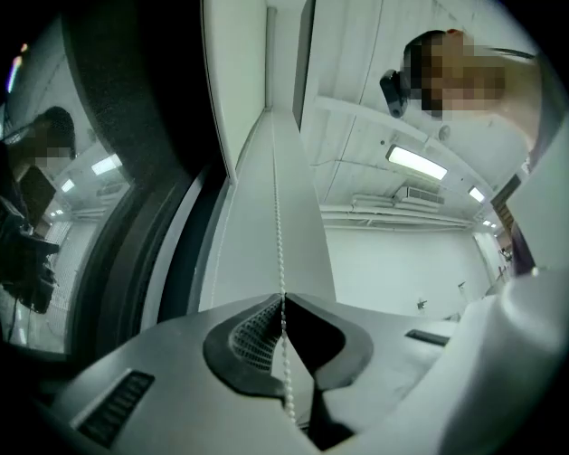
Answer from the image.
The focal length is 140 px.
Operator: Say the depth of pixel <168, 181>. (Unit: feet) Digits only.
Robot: 0.6
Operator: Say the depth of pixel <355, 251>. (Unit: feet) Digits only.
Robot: 7.1
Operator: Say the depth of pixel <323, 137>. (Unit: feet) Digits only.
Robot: 4.5
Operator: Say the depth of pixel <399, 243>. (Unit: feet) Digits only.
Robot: 7.2
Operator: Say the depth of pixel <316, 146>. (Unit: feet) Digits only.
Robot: 4.8
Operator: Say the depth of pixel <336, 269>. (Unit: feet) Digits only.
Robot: 6.6
